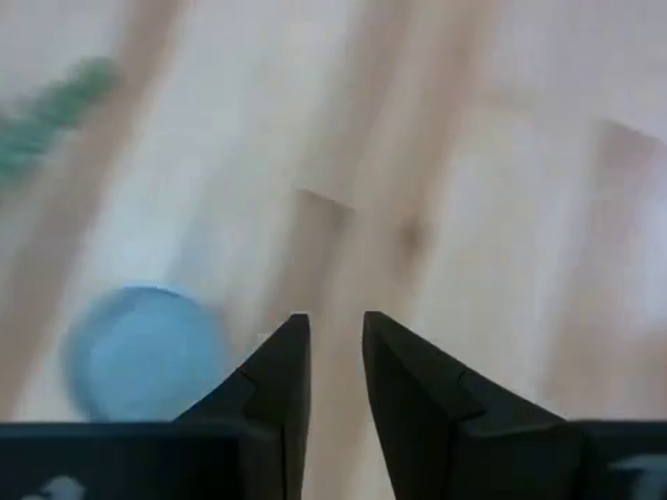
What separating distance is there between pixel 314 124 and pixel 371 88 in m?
0.04

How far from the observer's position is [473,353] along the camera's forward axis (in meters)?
0.27

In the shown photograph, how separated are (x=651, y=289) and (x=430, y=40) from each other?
20.9 centimetres

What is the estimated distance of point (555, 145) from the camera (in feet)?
0.98

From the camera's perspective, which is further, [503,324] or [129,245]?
[503,324]

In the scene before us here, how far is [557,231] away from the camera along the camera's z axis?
0.29m

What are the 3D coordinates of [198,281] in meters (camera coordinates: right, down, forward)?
(-0.073, 0.017, 0.237)

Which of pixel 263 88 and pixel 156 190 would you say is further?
pixel 263 88

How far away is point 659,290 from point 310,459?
0.788ft

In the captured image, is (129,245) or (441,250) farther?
(441,250)

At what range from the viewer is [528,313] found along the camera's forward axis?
10.89 inches

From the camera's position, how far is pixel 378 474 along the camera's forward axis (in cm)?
24.4

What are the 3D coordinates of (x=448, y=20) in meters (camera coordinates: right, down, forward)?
(0.072, -0.147, 0.294)

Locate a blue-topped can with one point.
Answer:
(143, 347)

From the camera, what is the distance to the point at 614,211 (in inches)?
11.81

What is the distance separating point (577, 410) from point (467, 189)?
0.14m

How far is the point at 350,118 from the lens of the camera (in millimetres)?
270

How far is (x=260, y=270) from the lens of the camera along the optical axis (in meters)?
0.24
